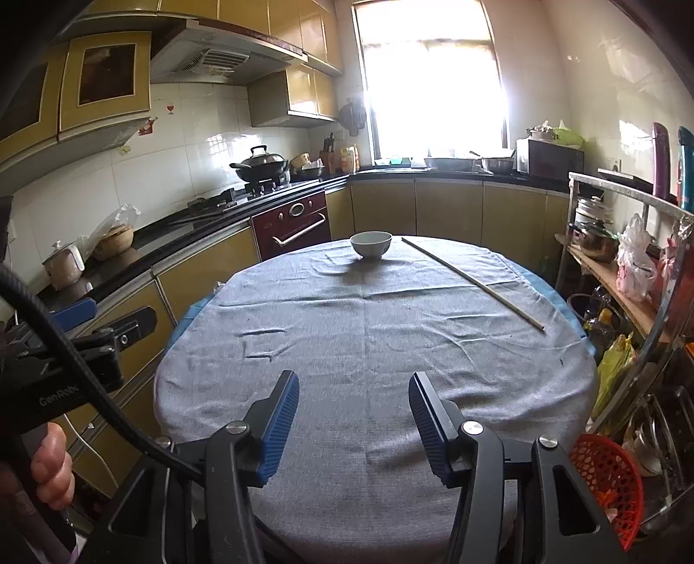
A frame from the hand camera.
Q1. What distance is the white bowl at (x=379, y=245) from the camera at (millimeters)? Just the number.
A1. 682

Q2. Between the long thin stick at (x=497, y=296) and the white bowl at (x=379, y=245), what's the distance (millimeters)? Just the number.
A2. 327

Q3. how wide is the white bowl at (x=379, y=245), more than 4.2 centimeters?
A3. Yes.

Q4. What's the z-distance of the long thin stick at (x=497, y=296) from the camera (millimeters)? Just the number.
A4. 493

